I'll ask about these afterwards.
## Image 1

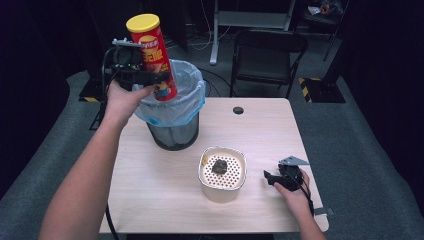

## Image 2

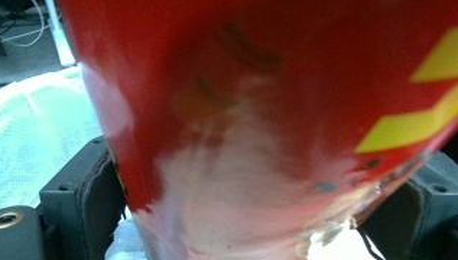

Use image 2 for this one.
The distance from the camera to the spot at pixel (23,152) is 24.0 centimeters.
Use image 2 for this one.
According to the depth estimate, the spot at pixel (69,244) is 7.1 centimeters from the camera.
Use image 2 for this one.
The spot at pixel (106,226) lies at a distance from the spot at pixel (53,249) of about 1.5 centimeters.
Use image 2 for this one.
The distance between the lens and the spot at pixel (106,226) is 8.1 centimeters.
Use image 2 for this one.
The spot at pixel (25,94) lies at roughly 22.9 centimeters from the camera.
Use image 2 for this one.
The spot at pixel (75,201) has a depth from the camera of 6.8 centimeters.
